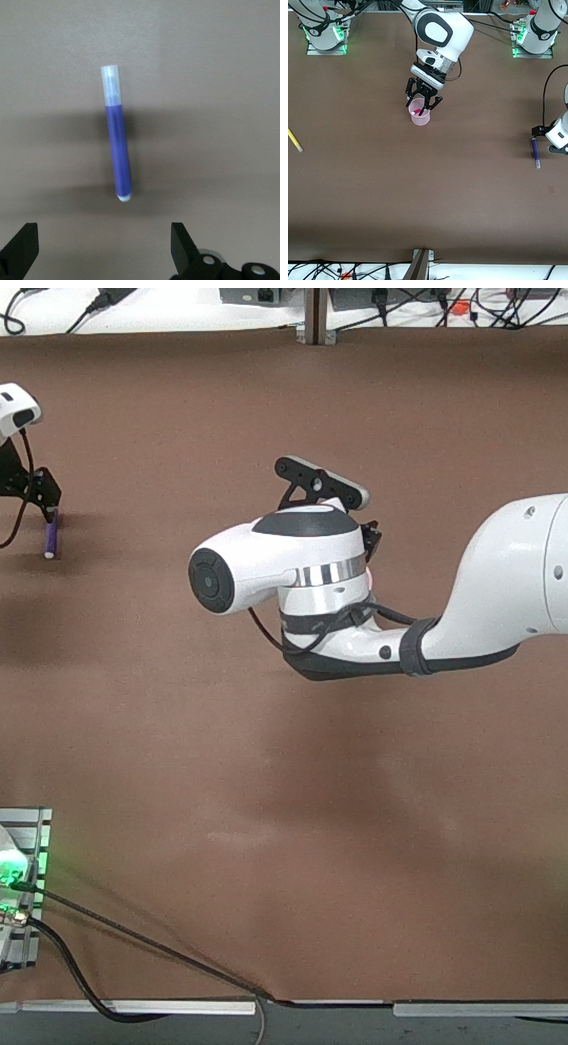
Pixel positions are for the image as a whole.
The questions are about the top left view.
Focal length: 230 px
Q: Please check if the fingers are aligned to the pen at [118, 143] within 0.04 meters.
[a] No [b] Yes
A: [a] No
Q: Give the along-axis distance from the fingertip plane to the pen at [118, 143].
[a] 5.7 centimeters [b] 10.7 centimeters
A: [a] 5.7 centimeters
